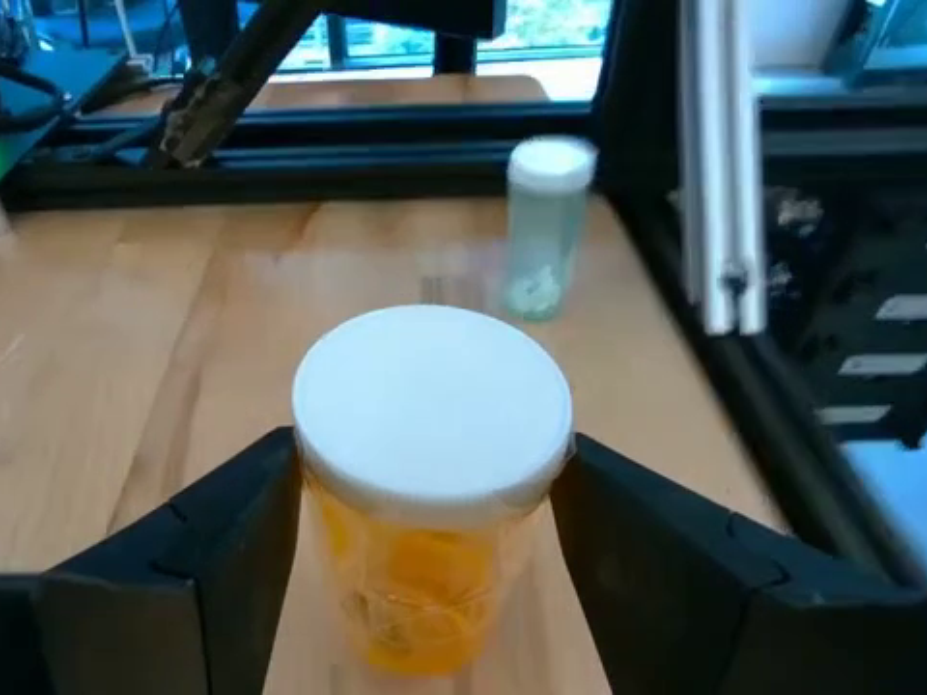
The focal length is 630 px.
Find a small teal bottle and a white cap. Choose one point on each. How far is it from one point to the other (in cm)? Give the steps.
Small teal bottle: at (543, 228), depth ≈ 21.6 cm
White cap: at (431, 410), depth ≈ 9.8 cm
Gap across the image ≈ 7.2 cm
Depth gap = 21.6 - 9.8 = 11.8 cm
Total distance = √(gap across the image² + depth gap²) = √(7.2² + 11.8²) = 13.8 cm
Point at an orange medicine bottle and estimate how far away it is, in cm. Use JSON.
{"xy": [423, 506], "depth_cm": 8.9}
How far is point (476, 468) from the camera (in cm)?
9.1
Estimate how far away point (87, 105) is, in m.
0.385
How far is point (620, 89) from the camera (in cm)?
27.8
